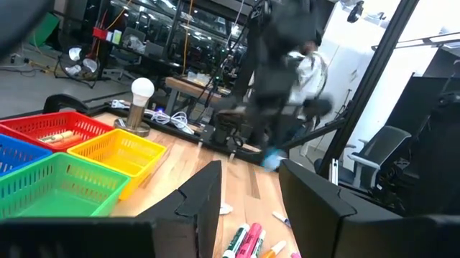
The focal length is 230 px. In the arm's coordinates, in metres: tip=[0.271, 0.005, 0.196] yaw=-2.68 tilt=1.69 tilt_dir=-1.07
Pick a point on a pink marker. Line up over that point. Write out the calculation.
Pink marker: pixel (249, 242)
Where the gripper would land: below the picture
Error right in the picture ≈ 0.082 m
Error up in the picture ≈ 0.218 m
Picture right, in the arm's axes = (cos(yaw), sin(yaw)) = (cos(-2.68), sin(-2.68)) = (-0.895, -0.445)
Picture up, in the arm's axes = (-sin(yaw), cos(yaw)) = (0.445, -0.895)
Move = error right × picture right + error up × picture up = 0.082 × (-0.895, -0.445) + 0.218 × (0.445, -0.895) = (0.024, -0.232) m
Goal = tip + move = (0.271, 0.005) + (0.024, -0.232) = (0.295, -0.227) m
Distance to move = √(0.024² + (-0.232)²) = 0.233 m
Lined up before moving (within 0.02 m)? 0.233 ≥ 0.02, so no
